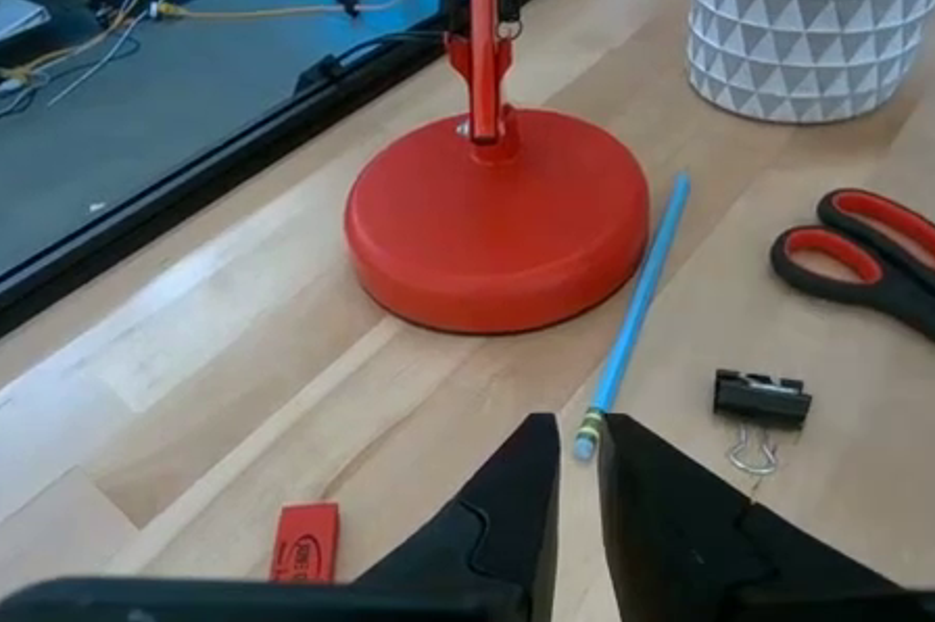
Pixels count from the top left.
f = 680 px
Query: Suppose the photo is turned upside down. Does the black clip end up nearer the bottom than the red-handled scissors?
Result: no
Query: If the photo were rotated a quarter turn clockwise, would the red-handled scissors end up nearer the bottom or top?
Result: bottom
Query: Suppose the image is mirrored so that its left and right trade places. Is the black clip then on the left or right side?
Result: left
